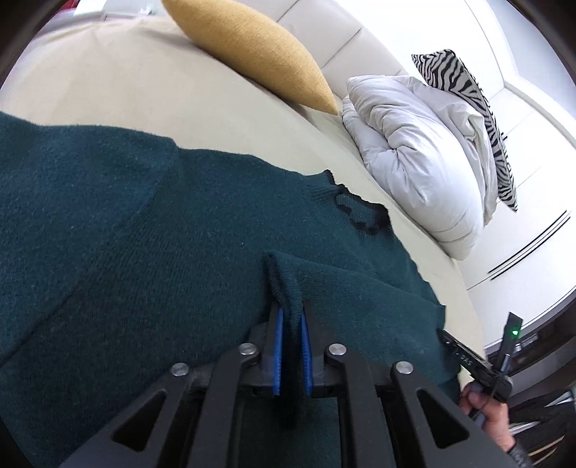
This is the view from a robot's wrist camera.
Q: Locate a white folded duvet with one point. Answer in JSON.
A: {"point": [413, 143]}
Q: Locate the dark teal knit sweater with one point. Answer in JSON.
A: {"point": [162, 234]}
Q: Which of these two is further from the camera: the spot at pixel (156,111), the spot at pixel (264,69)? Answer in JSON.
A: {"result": "spot at pixel (264,69)"}
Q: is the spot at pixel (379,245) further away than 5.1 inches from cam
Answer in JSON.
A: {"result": true}
